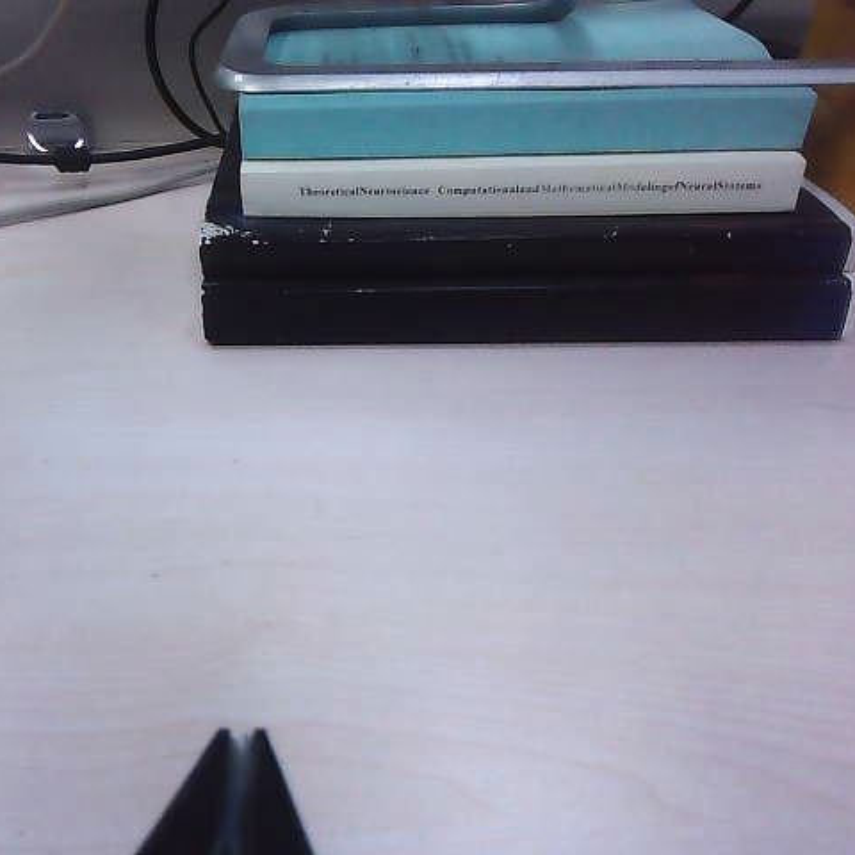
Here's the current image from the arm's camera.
> What is the forward (approach-axis) distance from the jaw tips to the monitor stand at (519, 73), in centimeters? Format: JSON
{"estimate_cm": 32.6}
> Which direction and how far sideways to align the fingertips with the monitor stand at (519, 73), in centimeters? Format: JSON Positive means left.
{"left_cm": -9.2}
> Looking through the gripper camera, what's the vertical distance between the gripper's aim line and the monitor stand at (519, 73), in centimeters? Format: JSON Use signs: + is up.
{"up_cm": 2.6}
